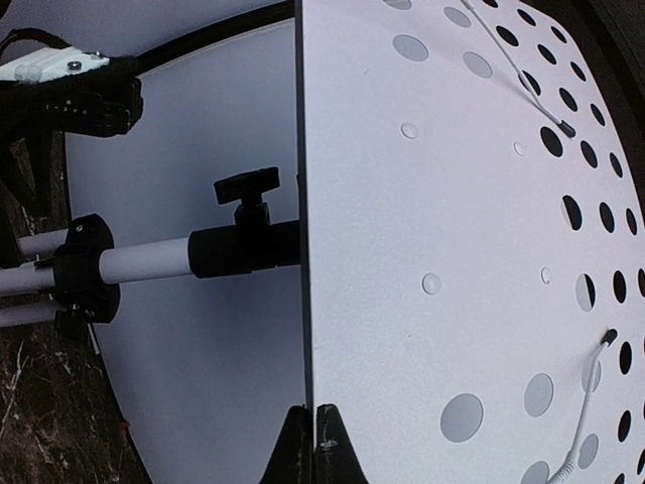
[INFO] the white music stand at (454,202) range from camera: 13.5 centimetres.
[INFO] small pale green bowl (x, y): Not in frame.
